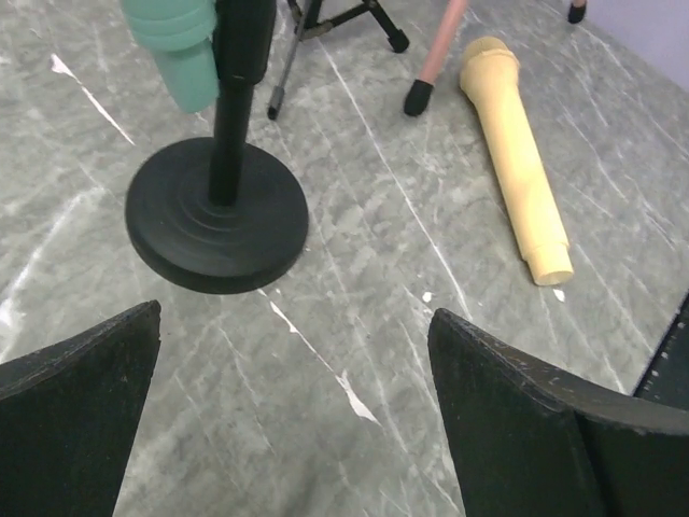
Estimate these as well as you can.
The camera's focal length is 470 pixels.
1. checking depth order, point (539,490) or point (14,275) nearer the camera? Answer in a sentence.
Of point (14,275) and point (539,490), the one nearer the lens is point (539,490).
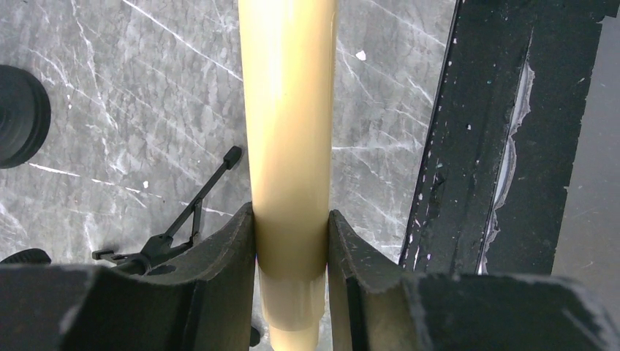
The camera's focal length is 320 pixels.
2. checking depth order, point (195,338) or point (319,118) nearer the camera? Answer in a sentence.
Of point (319,118) and point (195,338), the one nearer the lens is point (195,338).
